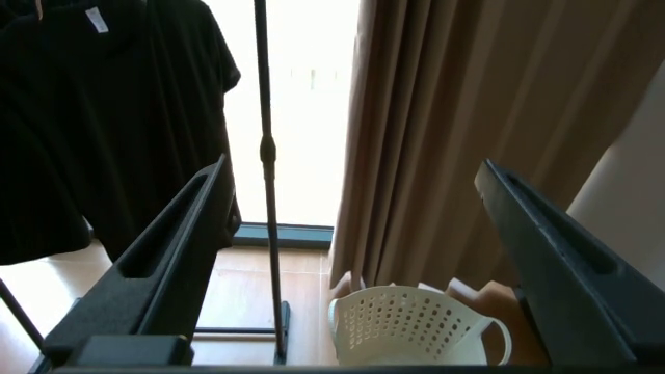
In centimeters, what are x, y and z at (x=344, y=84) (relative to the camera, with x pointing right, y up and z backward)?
(4.6, 36.5, -119.0)

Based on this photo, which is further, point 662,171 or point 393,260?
point 393,260

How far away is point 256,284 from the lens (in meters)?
1.369

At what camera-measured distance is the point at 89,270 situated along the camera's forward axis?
1.366 metres

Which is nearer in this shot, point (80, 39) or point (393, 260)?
point (80, 39)

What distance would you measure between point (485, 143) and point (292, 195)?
2.755 feet

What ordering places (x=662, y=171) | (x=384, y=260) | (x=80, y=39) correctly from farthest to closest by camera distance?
(x=384, y=260) > (x=662, y=171) > (x=80, y=39)

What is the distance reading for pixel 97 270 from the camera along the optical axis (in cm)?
136.4

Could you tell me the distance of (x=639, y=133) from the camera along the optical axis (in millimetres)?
1004

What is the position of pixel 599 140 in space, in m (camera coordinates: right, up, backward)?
(0.863, 0.150, -1.066)

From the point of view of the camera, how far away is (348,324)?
1.023 metres

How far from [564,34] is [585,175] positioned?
49.1cm

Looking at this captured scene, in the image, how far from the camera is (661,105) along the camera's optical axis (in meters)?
0.956

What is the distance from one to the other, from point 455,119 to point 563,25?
361mm

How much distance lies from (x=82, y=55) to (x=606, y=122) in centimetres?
138.0

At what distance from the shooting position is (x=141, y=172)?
728 mm

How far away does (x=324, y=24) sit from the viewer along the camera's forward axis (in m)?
1.077

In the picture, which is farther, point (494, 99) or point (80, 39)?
point (494, 99)

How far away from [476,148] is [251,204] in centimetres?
104.1

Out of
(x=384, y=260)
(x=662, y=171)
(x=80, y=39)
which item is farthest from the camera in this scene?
(x=384, y=260)

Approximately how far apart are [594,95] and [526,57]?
285mm

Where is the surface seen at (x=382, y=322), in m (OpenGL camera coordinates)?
(0.174, -0.460, -1.131)

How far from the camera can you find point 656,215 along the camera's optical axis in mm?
929
